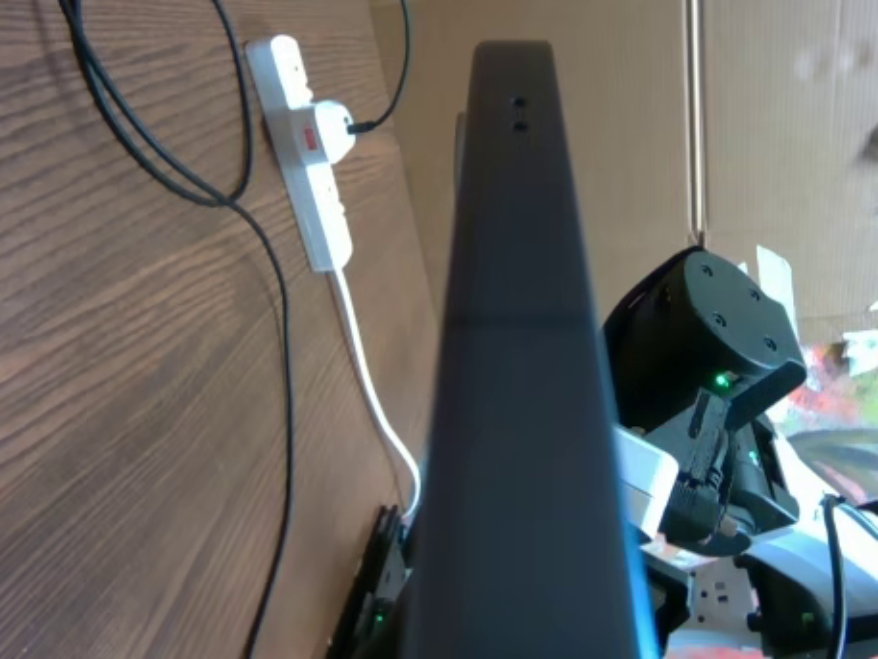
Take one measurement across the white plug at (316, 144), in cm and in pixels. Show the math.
True span: about 20.3 cm
Edge pixels: (282, 35), (351, 255)
Apparent span = sqrt((351 - 282)^2 + (255 - 35)^2) = 231 px
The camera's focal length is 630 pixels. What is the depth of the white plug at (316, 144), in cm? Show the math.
Depth = focal length * true span / apparent span = 630 * 20.3 / 231 = 55.4 cm
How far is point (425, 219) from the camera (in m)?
0.97
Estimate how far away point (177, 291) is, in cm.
39.3
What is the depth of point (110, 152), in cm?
34.8
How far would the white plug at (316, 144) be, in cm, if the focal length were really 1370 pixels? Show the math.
Depth = focal length * true span / apparent span = 1370 * 20.3 / 231 = 120.4 cm
